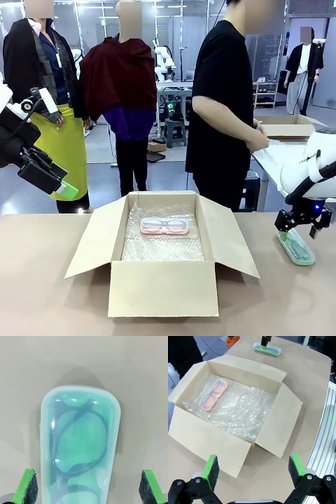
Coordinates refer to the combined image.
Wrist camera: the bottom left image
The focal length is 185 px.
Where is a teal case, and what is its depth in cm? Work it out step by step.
Position in the image: (79, 455)
Opposite edges: (39, 460), (112, 465)
Span in pixels = √((112 - 39)² + (465 - 460)²) = 73 px
Physical span ≈ 6.7 cm
Distance = focal length × physical span / span in pixels = 185 × 6.7 / 73 = 17.0 cm
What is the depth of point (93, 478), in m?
0.164
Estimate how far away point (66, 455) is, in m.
0.155
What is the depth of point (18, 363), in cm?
14.4
